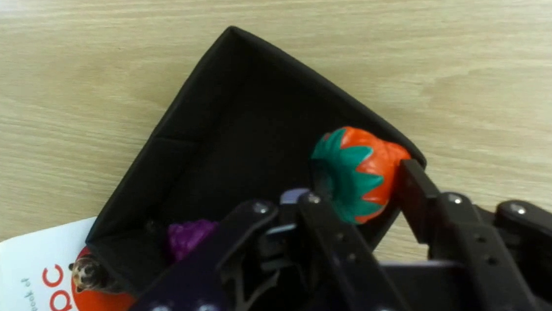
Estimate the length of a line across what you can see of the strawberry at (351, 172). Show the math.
True size ≈ 4.1 cm
Opposite edges: (311, 154), (392, 192)
Size in the image = √((392 - 311)² + (192 - 154)²) = 89 px
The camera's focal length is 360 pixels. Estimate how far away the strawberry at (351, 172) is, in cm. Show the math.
Depth = focal length · true size / size in the image = 360 · 4.1 / 89 = 16.6 cm
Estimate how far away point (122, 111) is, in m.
0.29
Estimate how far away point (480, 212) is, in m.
0.13
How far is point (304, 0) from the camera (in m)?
0.26
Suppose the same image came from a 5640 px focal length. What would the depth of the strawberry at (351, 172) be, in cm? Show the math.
Depth = focal length · true size / size in the image = 5640 · 4.1 / 89 = 259.8 cm
